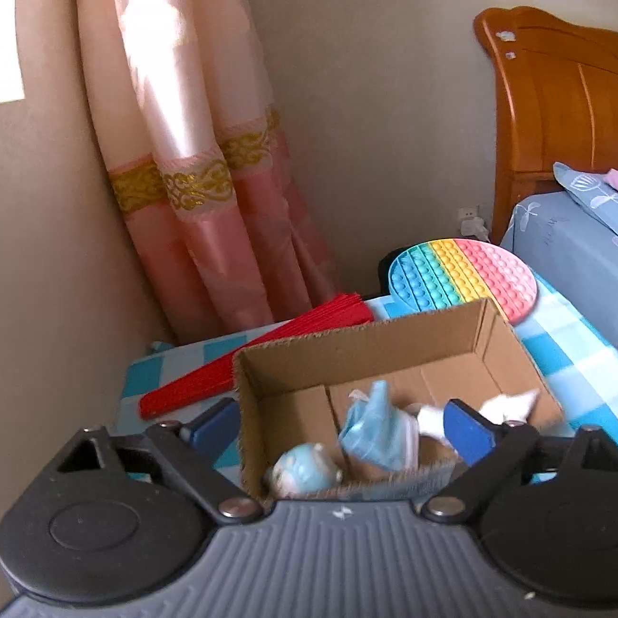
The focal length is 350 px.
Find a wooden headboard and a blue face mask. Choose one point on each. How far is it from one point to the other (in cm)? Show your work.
Wooden headboard: at (590, 99), depth ≈ 79.5 cm
Blue face mask: at (379, 434), depth ≈ 24.7 cm
Offset in the image plane ≈ 115.9 cm
Depth offset = 79.5 - 24.7 = 54.8 cm
Total distance = √(offset in the image plane² + depth offset²) = √(115.9² + 54.8²) = 128.2 cm
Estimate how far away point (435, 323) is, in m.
0.308
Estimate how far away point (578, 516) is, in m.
0.049
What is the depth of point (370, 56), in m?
0.782
